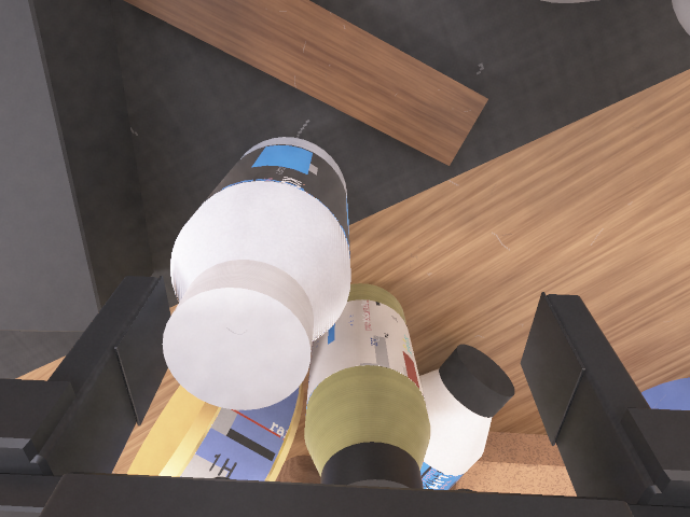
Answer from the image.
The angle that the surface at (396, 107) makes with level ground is 0°.
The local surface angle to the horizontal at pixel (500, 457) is 89°.
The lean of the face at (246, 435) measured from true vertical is 39°.
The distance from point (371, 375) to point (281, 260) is 6.5 cm.
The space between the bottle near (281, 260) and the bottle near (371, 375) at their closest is 2.3 cm.
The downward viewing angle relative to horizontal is 66°.
